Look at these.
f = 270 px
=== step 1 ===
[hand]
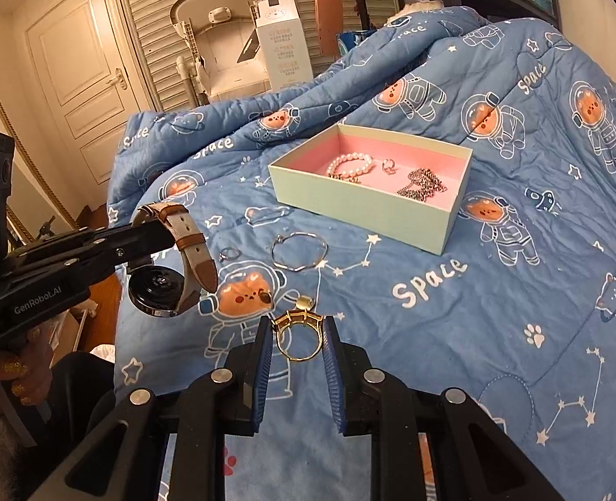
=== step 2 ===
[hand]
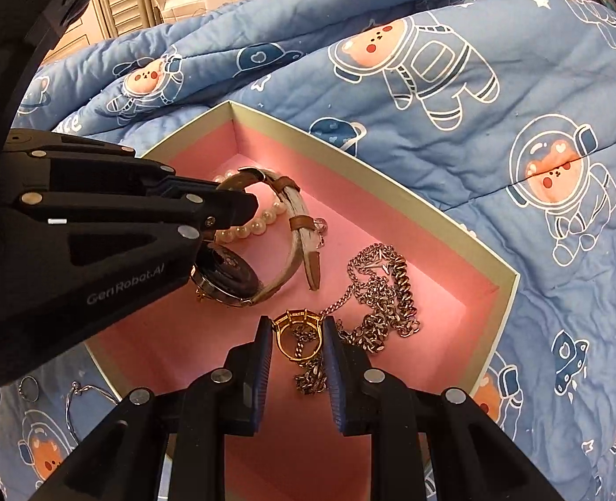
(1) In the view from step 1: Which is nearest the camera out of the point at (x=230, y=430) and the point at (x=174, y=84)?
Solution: the point at (x=230, y=430)
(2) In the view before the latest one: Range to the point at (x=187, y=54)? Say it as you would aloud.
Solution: one thousand thirty-two millimetres
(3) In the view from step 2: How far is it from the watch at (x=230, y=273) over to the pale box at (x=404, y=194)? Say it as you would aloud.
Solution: eighty-nine millimetres
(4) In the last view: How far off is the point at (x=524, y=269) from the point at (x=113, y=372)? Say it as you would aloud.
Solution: two hundred thirty-nine millimetres
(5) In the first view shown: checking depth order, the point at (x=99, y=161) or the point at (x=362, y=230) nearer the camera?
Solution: the point at (x=362, y=230)
